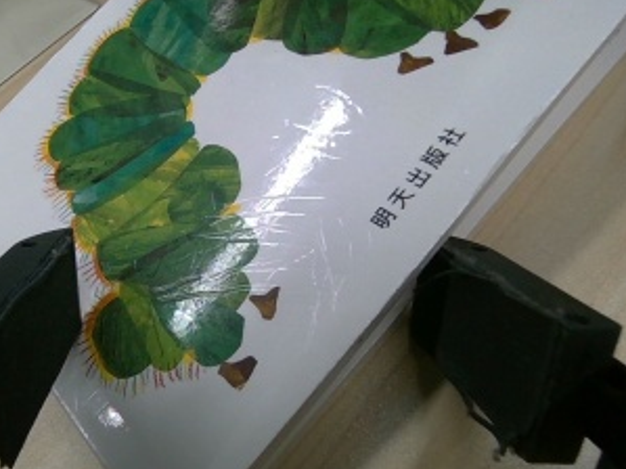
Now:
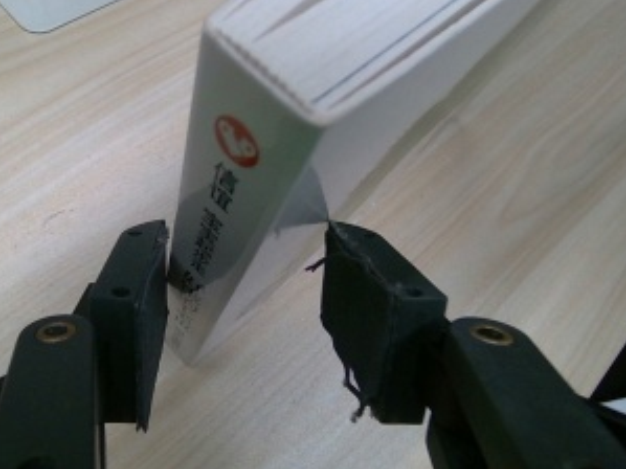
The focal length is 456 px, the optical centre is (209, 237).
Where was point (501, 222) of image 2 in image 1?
[611, 166]
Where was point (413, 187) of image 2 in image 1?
hidden
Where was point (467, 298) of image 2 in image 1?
hidden
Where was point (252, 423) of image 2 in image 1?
out of view
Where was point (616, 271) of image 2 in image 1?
out of view
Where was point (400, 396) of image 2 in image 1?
on the gripper
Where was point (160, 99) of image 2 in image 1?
hidden
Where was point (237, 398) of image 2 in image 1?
out of view
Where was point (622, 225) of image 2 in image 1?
out of view
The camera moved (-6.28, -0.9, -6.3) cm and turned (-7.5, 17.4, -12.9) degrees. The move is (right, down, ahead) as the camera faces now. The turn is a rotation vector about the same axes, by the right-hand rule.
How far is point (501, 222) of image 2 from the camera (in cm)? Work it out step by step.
Match in image 1: (611, 166)
Lens distortion: small
Corrected for the turn = (611, 166) rotated by (7.5, -17.4, 12.9) degrees = (427, 186)
Parallax in x = 427 - 501 = -74 px
Pixels from centre = 427 - 209 = 218 px
Depth = (focal length * move right - pixels from centre * move ahead) / parallax = (456 * (-6.28) - 218 * (-6.3)) / (-74) = (-2863.68 - (-1373.4)) / (-74) = -1490.28 / (-74) = 20.1 cm
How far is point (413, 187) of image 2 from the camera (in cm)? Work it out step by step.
Match in image 1: hidden, so can't triangulate
Depth by eye: about 20.0 cm
